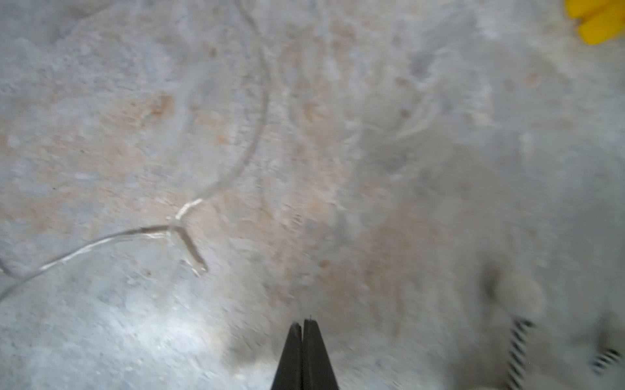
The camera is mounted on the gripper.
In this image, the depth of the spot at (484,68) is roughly 0.14 meters.
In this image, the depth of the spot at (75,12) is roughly 0.11 meters.
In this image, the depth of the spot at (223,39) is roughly 0.12 meters.
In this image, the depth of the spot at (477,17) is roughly 0.14 meters.
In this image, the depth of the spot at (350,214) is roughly 0.12 meters.
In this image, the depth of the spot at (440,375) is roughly 0.12 meters.
